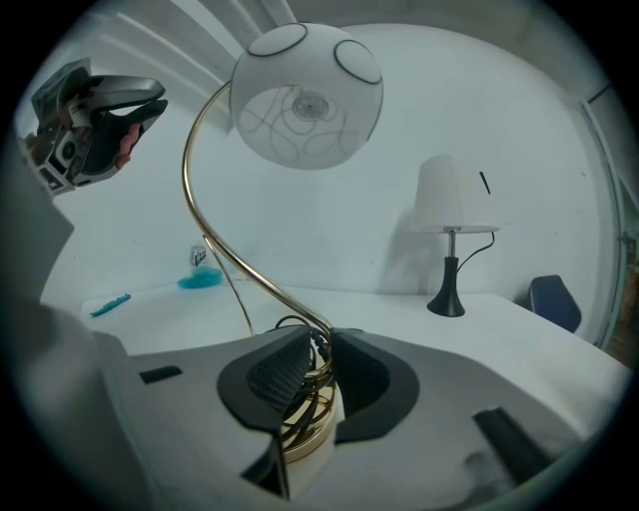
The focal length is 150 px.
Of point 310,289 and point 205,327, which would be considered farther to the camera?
point 310,289

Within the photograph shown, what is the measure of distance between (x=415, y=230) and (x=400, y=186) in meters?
0.20

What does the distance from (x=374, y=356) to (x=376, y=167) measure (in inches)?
20.42

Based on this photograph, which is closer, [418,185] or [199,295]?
[418,185]

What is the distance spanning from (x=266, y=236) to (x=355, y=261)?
1.156ft

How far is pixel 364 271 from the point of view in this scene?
471 mm

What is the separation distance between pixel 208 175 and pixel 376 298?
0.91 m

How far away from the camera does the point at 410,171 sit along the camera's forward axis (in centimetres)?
39.5

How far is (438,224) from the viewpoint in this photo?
0.779 ft

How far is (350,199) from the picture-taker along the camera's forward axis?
462 mm

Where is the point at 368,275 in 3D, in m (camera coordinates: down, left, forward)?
(0.066, -0.157, 0.469)

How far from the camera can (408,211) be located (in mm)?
414

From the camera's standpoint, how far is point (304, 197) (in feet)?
1.68

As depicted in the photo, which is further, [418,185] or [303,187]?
[303,187]

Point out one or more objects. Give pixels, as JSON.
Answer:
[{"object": "globe", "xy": [305, 94]}]

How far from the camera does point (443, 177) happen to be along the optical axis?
0.765 ft

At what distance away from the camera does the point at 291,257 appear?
54.1 cm

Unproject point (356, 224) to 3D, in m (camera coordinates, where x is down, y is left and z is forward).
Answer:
(-0.100, -0.117, 0.464)
